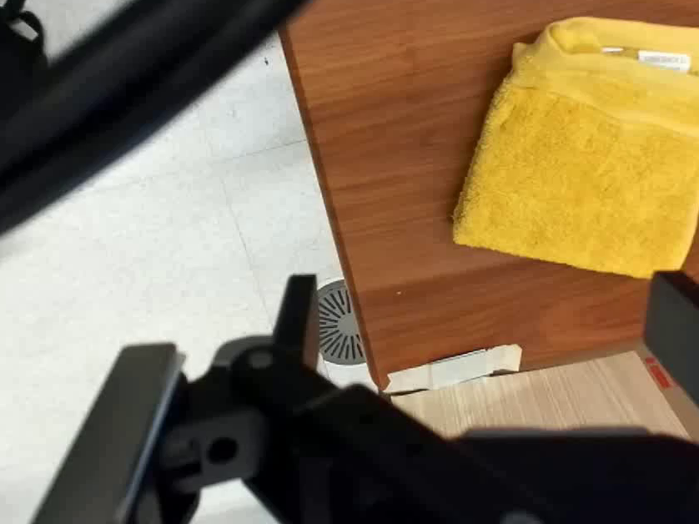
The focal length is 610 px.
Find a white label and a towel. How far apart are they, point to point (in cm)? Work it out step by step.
White label: pixel (674, 62), depth ≈ 42.7 cm
Towel: pixel (618, 103), depth ≈ 43.3 cm
Gap in the image plane ≈ 4.6 cm
Depth gap = 43.3 − 42.7 = 0.6 cm
Distance = √(gap in the image plane² + depth gap²) = √(4.6² + 0.6²) = 4.6 cm
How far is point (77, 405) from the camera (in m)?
1.404
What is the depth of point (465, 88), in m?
0.436
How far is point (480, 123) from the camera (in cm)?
44.8
